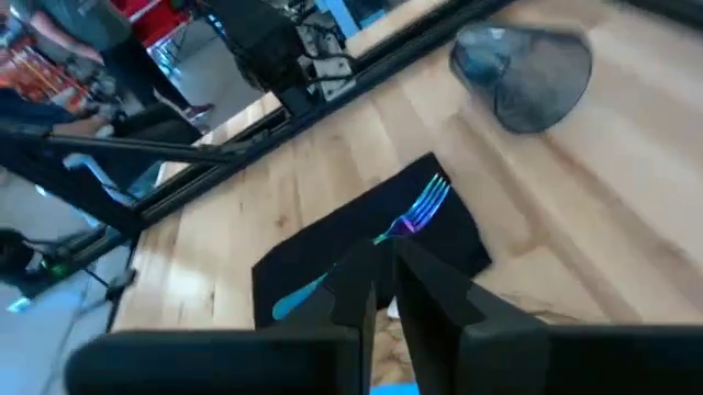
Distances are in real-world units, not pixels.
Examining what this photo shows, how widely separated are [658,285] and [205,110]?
3265 mm

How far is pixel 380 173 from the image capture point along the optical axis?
1.283 feet

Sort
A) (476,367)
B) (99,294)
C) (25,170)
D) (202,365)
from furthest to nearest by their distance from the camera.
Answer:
(99,294) → (25,170) → (476,367) → (202,365)

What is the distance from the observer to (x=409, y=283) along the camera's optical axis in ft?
0.284

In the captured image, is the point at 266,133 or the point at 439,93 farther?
the point at 266,133

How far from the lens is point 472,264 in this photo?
26.7cm

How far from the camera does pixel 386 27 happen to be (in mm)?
573

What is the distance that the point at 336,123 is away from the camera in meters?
0.497

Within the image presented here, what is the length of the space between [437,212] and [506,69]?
13.2cm

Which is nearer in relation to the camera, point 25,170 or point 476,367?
point 476,367

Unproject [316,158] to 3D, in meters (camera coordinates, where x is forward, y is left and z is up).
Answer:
(0.471, 0.044, 0.051)

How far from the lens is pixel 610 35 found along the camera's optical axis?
1.125 feet

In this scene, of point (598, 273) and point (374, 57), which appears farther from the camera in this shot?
point (374, 57)

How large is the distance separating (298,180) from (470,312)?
0.412 metres

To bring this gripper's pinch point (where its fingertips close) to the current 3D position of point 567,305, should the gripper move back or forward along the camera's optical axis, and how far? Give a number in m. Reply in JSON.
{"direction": "forward", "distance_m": 0.120}

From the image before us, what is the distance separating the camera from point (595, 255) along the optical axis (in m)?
0.238

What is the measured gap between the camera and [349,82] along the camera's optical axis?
502 millimetres

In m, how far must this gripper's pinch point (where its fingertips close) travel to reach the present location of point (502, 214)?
0.214

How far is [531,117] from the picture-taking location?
1.046 feet

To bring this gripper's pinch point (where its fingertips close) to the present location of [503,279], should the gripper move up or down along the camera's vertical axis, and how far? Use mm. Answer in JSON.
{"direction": "down", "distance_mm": 42}

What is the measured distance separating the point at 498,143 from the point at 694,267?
17.0 centimetres

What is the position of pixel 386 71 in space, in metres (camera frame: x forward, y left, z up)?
(0.494, -0.050, 0.175)

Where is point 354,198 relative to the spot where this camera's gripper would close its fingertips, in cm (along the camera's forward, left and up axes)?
(28.0, 0.6, 1.8)

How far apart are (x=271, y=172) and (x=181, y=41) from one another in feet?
15.025

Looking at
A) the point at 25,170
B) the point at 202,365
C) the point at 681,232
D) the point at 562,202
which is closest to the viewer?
the point at 202,365

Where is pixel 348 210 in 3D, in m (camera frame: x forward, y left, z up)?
(0.355, 0.001, -0.013)

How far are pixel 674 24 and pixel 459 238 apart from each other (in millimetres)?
277
